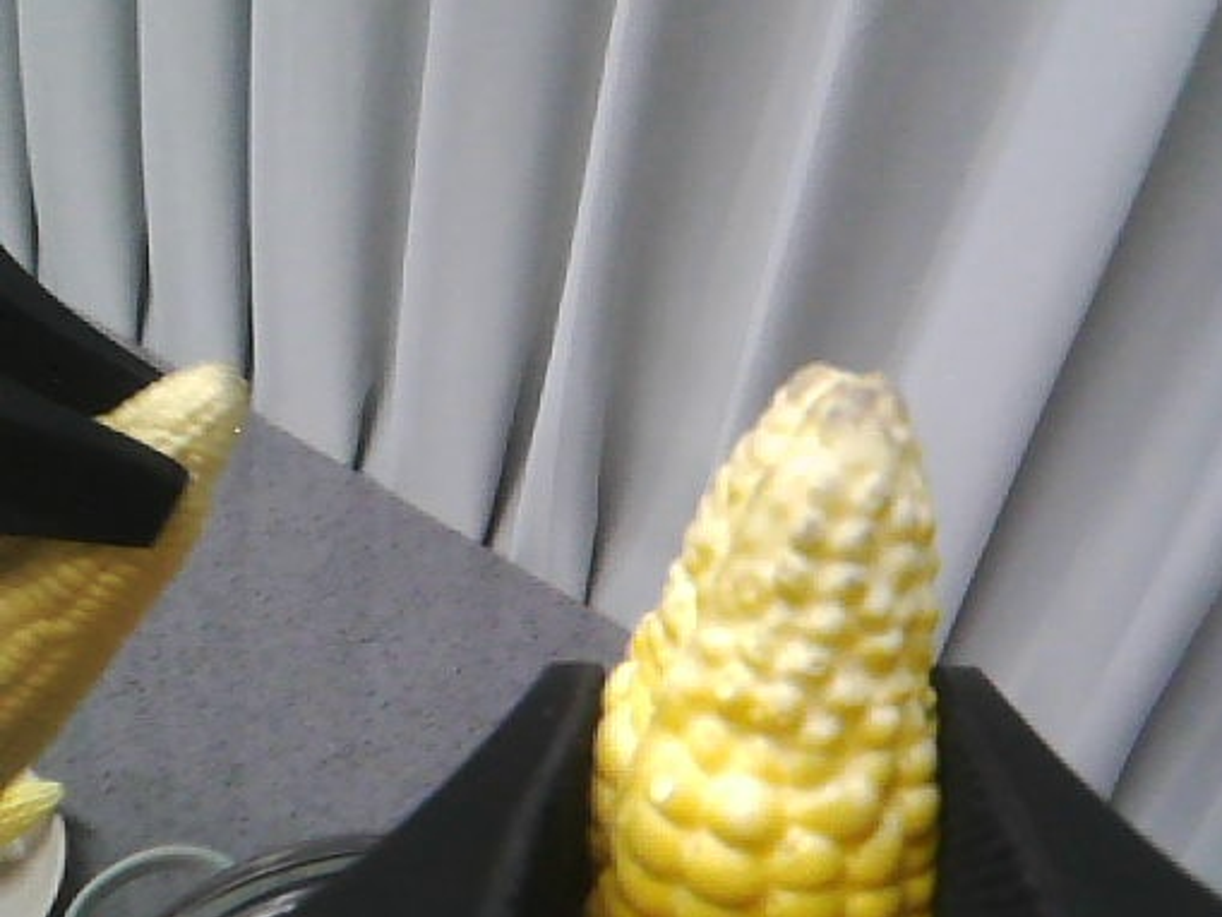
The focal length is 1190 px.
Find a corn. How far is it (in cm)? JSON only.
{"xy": [764, 795], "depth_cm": 9.7}
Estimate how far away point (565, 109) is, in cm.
69.0
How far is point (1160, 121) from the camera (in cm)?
52.6
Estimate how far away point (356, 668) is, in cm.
74.1
